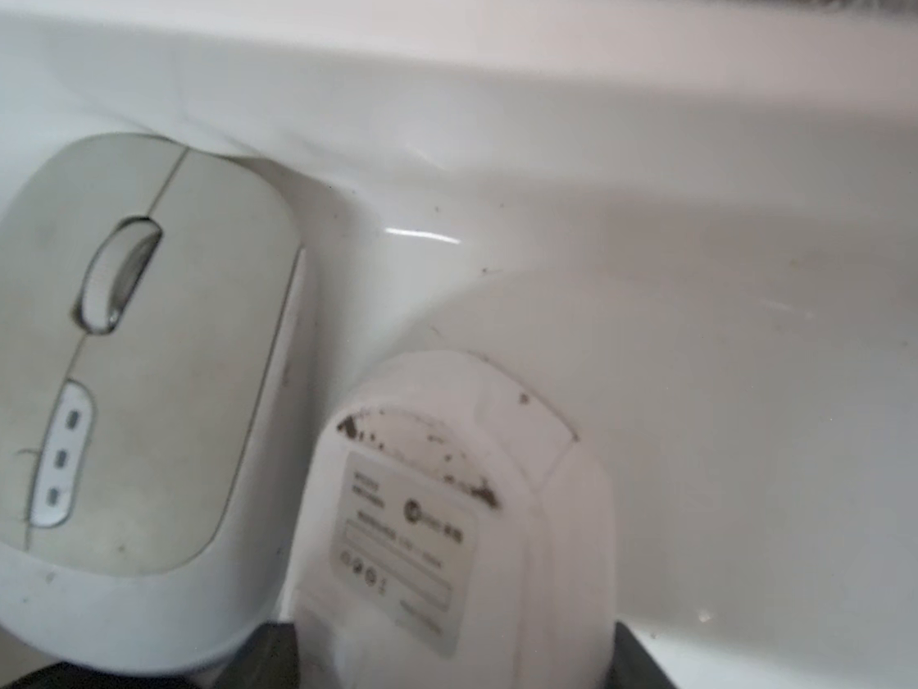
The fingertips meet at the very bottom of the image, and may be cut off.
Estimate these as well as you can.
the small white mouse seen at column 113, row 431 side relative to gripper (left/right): Left.
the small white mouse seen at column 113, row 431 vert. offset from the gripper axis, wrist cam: Up by 0.037 m.
